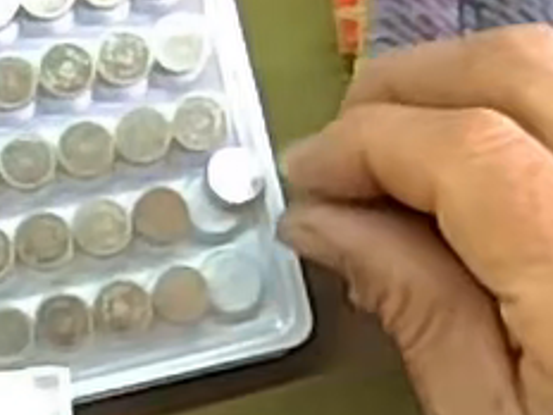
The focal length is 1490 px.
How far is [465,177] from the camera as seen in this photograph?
0.238 m

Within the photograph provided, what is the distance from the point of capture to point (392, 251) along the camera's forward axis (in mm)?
263

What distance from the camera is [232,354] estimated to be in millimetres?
297

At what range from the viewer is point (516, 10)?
1.022 feet

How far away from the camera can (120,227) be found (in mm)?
285

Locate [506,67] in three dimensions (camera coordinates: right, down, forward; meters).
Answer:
(0.038, -0.023, 0.251)

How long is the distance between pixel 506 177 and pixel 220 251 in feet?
0.259

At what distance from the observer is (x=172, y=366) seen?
0.968 feet

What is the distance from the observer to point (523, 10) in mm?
312

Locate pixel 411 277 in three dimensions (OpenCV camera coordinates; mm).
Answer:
(23, 12, 264)

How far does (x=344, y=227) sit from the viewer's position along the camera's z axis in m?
0.265

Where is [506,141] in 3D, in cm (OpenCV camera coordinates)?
(3.6, -1.0, 23.8)

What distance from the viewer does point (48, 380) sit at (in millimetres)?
241
